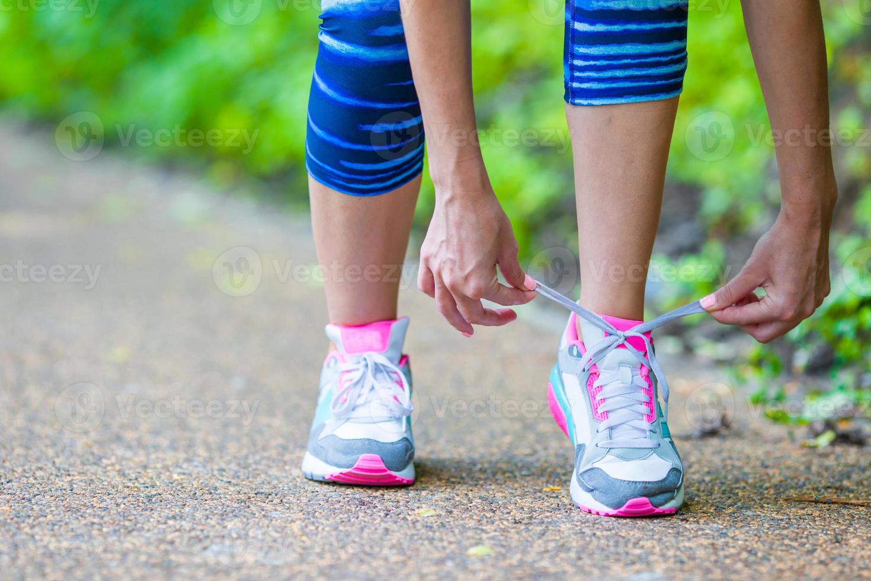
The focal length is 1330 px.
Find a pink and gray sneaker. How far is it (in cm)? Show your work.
Pixel: (615, 414)
Edge pixels: (596, 315), (636, 515)
Span in the image = sqrt((636 - 596)**2 + (515 - 315)**2) = 204 px
Actual span ~ 17.5 cm
Distance = focal length * actual span / span in the image = 1330 * 17.5 / 204 = 114.1 cm
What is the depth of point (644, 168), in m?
1.128
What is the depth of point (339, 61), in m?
1.168
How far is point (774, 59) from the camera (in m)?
1.121
